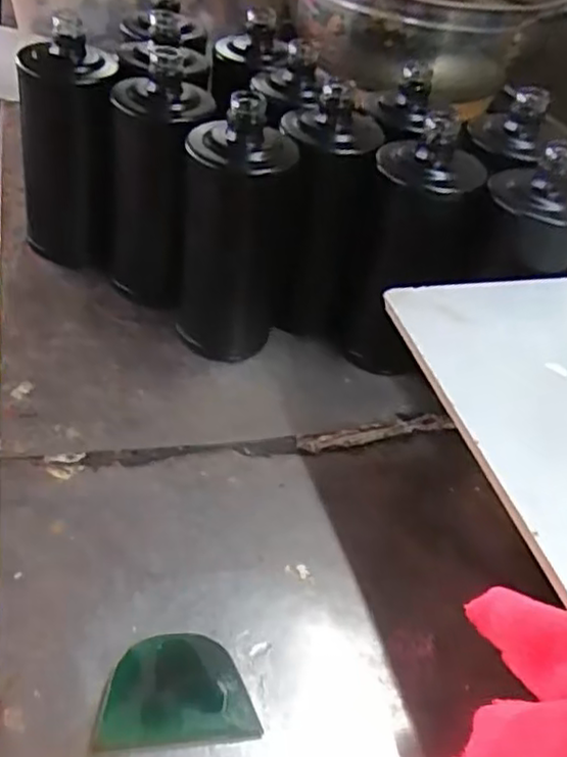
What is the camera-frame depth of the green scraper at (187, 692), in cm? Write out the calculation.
Edges: (91, 739), (262, 725)
Real size parallel to the image plane ≈ 8.9 cm
Size in the image = √((262 − 91)² + (739 − 725)²) = 172 px
Focal length ≈ 700 px
Depth = focal length × real size ÷ size in the image = 700 × 8.9 ÷ 172 = 36.2 cm
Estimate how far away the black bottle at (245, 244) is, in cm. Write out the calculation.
Edges: (245, 92), (231, 364)
Real size parallel to the image plane ≈ 20.6 cm
Size in the image = √((245 − 231)² + (364 − 92)²) = 272 px
Depth = focal length × real size ÷ size in the image = 700 × 20.6 ÷ 272 = 53.0 cm
